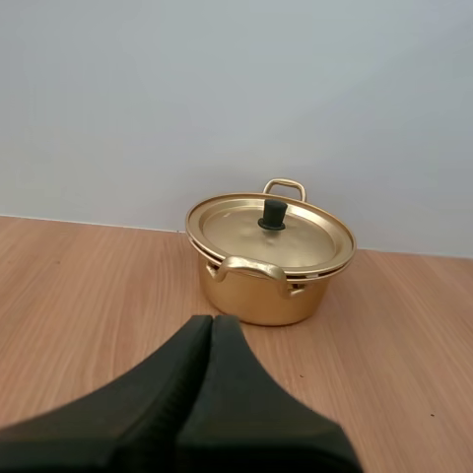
If you guide a person sharing the camera's view toward the gold lid by clock directions, with 12 straight ahead, is it closer to 3 o'clock or 9 o'clock?
Answer:
3 o'clock
Which side of the frame, left or right, is free of the gold lid?
Answer:
left
